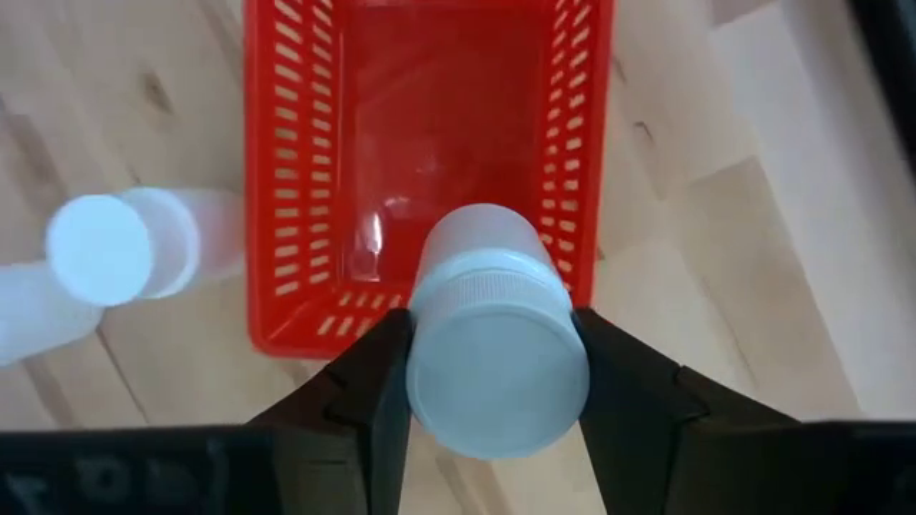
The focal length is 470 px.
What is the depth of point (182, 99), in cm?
20.7
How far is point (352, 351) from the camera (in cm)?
8.2
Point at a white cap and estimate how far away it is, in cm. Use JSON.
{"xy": [497, 364], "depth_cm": 9.2}
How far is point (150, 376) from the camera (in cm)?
22.4
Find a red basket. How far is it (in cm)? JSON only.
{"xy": [424, 100], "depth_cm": 20.0}
